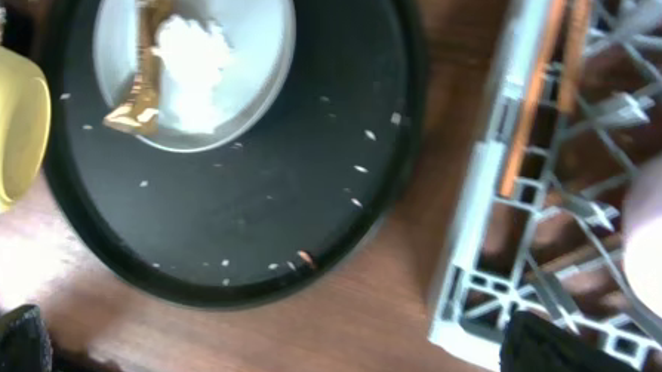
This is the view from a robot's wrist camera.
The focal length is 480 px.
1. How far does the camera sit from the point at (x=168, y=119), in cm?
Roughly 40.8 centimetres from the viewpoint.
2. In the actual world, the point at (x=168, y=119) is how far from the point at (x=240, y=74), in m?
Around 0.079 metres.
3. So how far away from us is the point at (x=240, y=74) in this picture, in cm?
Close to 38.8 centimetres.
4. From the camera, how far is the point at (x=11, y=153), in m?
Close to 0.260 metres.
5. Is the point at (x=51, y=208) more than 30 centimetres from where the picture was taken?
Yes.
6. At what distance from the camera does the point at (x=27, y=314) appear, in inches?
Around 3.3 inches.
